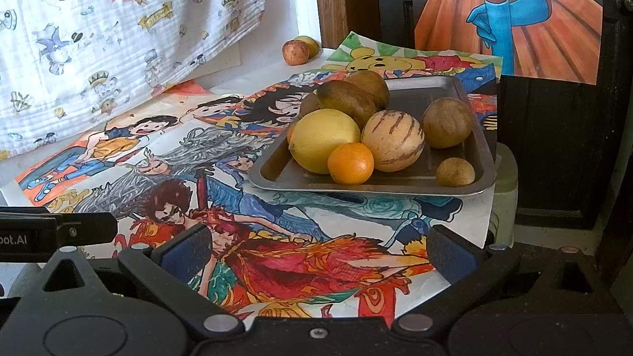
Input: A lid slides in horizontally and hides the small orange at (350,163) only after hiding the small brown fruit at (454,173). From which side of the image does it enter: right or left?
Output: Right
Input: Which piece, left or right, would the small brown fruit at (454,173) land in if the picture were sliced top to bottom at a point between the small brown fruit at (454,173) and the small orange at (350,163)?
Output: Right
